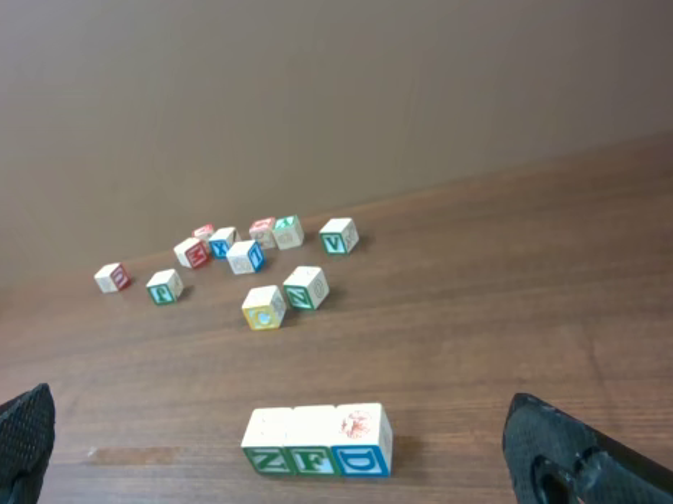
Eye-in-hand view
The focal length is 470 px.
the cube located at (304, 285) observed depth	44 centimetres
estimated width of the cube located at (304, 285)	4 centimetres
